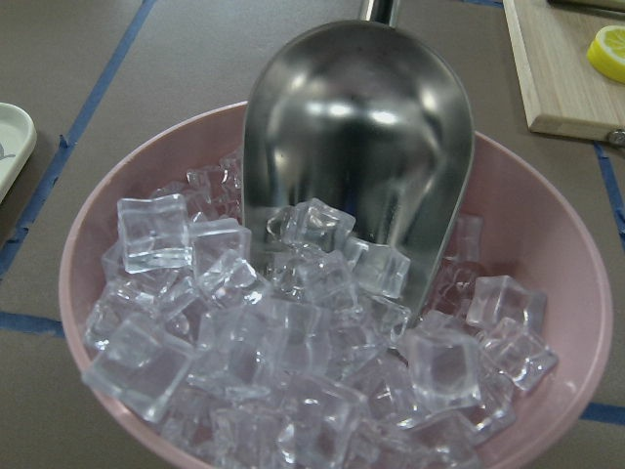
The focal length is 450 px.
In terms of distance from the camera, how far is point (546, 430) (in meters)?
0.172

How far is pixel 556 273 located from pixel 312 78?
5.50 inches

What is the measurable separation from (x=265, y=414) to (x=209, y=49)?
33.0 centimetres

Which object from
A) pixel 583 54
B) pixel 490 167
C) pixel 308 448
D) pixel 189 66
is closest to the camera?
pixel 308 448

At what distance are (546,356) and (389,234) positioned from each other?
84mm

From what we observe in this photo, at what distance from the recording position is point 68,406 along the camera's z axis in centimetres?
23.0

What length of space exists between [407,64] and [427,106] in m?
0.019

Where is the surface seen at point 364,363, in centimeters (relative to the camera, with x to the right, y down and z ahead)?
(1.9, 4.7, 16.7)

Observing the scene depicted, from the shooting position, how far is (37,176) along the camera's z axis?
0.998ft

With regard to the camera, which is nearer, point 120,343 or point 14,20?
point 120,343

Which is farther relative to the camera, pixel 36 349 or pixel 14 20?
pixel 14 20

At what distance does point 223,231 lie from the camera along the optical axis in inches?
6.96

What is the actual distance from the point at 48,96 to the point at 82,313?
24.9 cm

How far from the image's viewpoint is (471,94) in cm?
38.1

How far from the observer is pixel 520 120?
14.55 inches

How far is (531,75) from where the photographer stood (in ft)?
1.240

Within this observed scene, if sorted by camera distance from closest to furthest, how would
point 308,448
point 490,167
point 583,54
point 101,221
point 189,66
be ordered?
1. point 308,448
2. point 101,221
3. point 490,167
4. point 189,66
5. point 583,54

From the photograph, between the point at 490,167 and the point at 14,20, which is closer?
the point at 490,167

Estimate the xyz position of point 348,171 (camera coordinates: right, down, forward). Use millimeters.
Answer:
(15, -28, 197)

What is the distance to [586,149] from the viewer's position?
359 mm

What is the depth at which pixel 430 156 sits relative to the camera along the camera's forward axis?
19.9cm

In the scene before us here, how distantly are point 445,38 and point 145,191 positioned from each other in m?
0.325

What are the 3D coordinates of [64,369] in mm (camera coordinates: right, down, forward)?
(-131, 70, 240)
